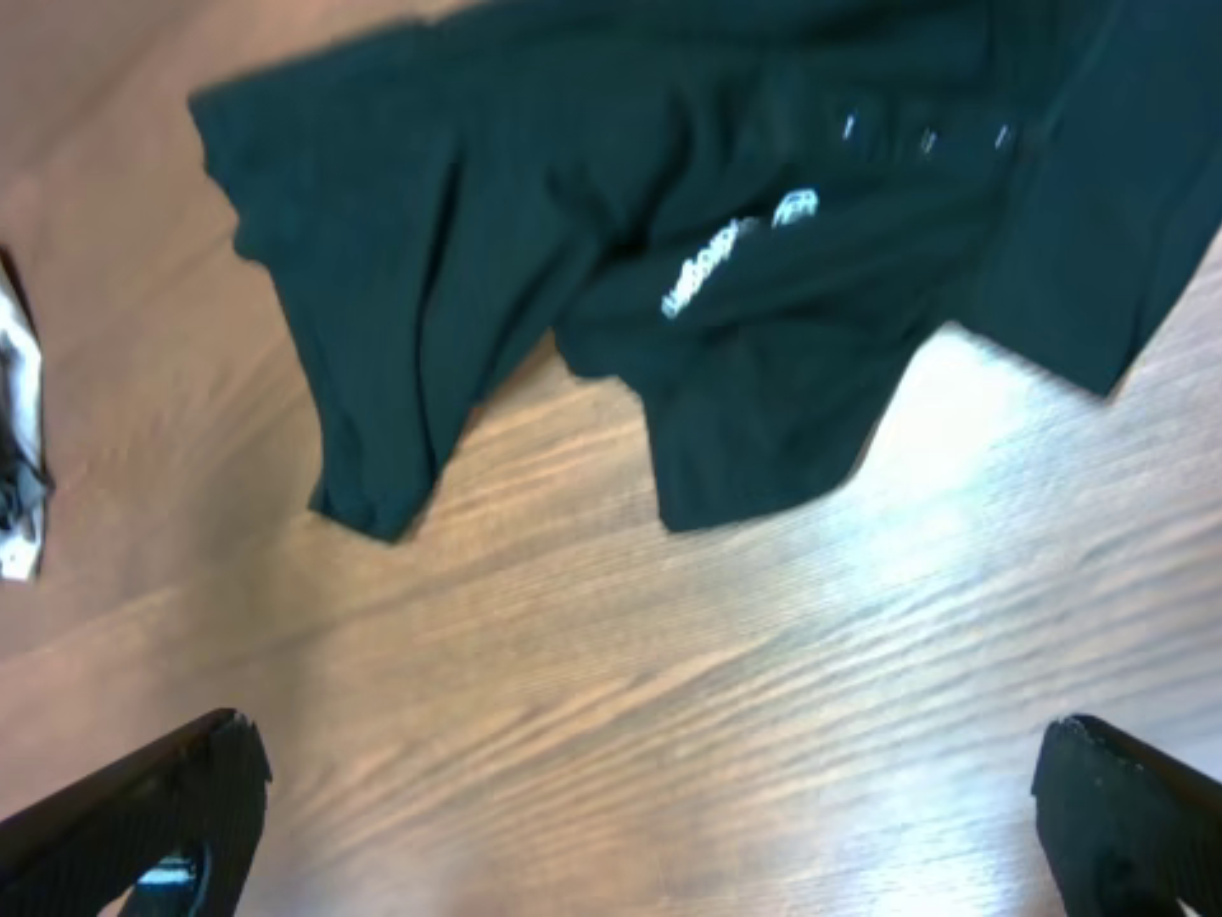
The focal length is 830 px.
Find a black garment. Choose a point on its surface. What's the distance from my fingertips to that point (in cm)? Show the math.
Where the fingertips would meet: pixel (647, 758), depth ≈ 9.5 cm
Black garment: pixel (484, 169), depth ≈ 45.5 cm
Ahead = object depth - fingertip depth = 45.5 - 9.5 = 36.0 cm
Right of the fingertips ≈ -9.0 cm
Down from the fingertips ≈ -19.2 cm
Distance = √(ahead² + right² + down²) = √(36.0² + (-9.0)² + (-19.2)²) = 41.8 cm
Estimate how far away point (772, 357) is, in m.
0.390
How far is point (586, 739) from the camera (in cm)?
46.8
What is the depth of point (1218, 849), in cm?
6.6
